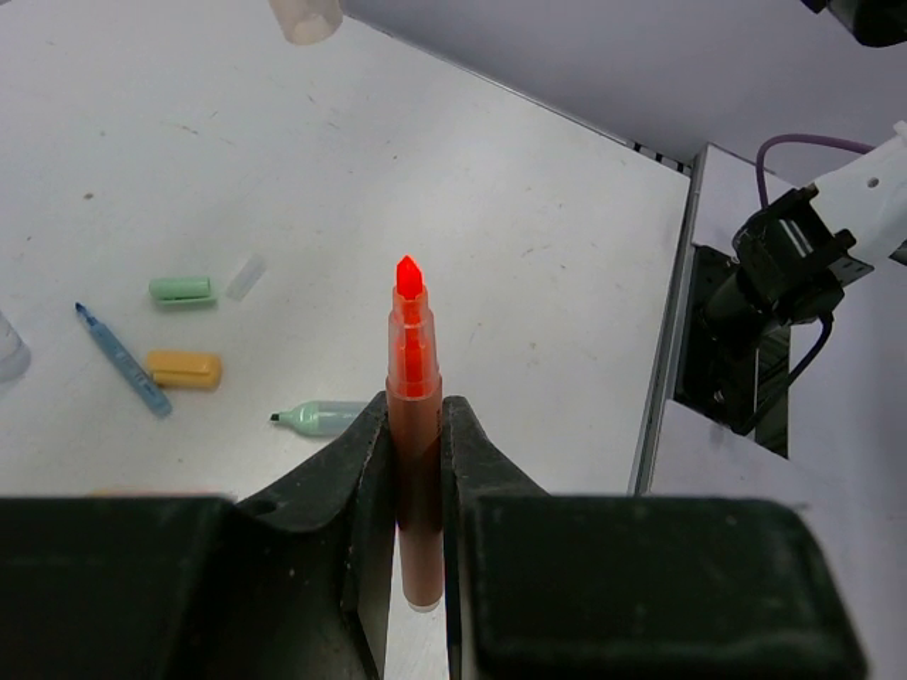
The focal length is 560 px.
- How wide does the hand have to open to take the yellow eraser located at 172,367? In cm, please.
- 2.3 cm
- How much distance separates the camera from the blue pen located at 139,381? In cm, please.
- 36.3 cm
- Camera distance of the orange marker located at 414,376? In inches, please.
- 4.2 in
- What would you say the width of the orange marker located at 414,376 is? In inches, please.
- 0.4 in
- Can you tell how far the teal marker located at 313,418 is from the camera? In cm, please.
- 37.8 cm
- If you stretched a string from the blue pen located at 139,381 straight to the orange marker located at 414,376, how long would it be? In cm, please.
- 32.2 cm
